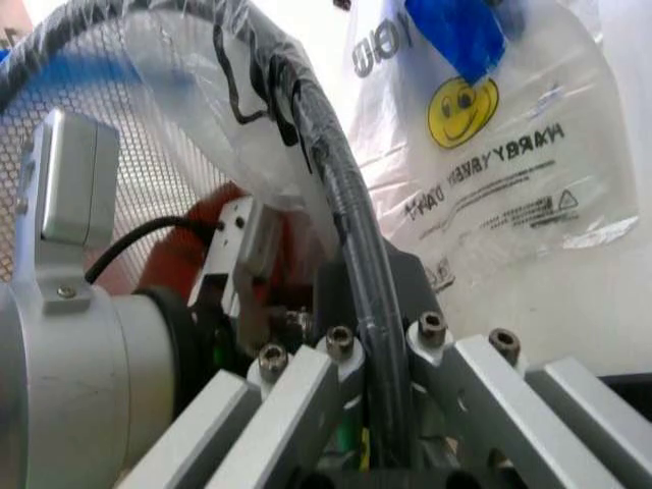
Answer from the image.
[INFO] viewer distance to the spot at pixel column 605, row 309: 0.40 meters
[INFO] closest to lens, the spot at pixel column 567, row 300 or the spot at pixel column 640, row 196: the spot at pixel column 640, row 196
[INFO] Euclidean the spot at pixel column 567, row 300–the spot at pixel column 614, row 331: 0.06 meters
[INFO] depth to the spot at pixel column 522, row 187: 0.40 meters
